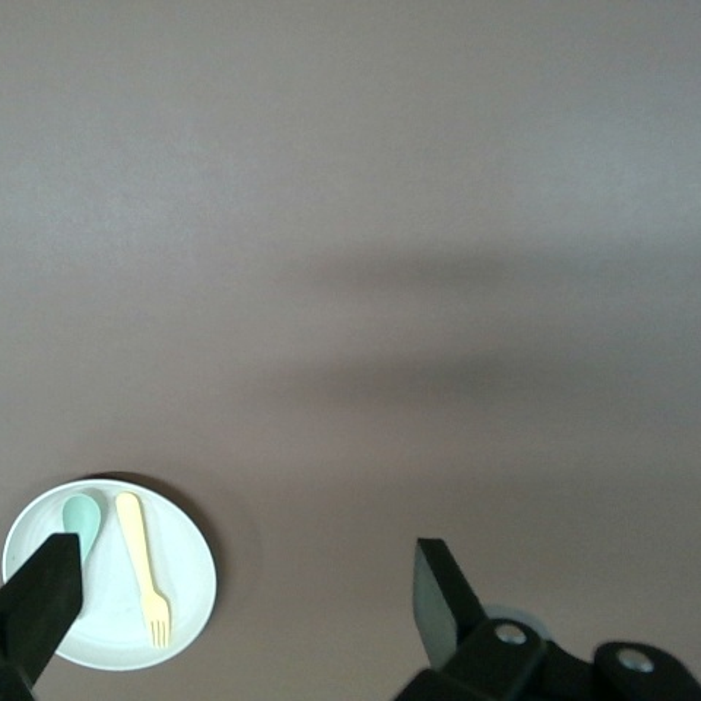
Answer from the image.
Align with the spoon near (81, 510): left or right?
left
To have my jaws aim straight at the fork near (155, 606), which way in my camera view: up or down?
down
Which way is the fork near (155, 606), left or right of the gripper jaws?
left
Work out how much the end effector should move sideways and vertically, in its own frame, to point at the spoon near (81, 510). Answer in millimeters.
180 mm left, 112 mm down
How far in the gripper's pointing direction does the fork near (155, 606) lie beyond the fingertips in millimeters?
359 mm
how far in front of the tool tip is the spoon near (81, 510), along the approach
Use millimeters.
350 mm
